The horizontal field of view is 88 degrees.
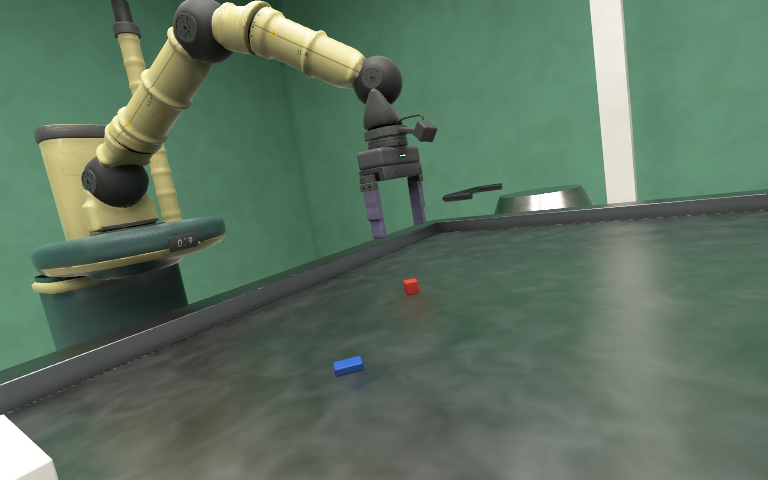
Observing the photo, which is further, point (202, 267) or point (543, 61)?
point (202, 267)

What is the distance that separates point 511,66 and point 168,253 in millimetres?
4149

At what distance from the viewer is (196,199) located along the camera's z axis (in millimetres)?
4815

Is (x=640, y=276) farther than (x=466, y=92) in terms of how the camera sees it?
No

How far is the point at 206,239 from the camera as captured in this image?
86.2 cm

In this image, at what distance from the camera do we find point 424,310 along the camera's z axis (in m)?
0.638

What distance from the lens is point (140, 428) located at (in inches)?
16.54

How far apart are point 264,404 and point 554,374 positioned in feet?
0.983

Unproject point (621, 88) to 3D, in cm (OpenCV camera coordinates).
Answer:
(127.5, -81.4, 214.3)

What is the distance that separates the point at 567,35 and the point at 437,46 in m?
1.377

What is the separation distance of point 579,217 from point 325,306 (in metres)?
0.814

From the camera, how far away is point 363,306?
0.715 m

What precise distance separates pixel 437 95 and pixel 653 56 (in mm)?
2082

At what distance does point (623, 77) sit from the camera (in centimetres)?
212.7

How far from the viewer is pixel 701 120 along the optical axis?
3.331 meters

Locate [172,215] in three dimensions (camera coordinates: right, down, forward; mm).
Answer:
(-547, -63, 1033)

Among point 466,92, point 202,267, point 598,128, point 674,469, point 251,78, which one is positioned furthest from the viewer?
point 251,78

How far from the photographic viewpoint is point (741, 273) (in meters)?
0.568

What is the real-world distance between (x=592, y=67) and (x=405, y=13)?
2.194 m

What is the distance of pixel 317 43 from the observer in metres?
0.602

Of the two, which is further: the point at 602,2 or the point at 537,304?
the point at 602,2

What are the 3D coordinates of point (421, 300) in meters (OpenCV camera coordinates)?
(0.065, 0.105, 0.693)

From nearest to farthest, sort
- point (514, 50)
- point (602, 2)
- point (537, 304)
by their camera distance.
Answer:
point (537, 304)
point (602, 2)
point (514, 50)
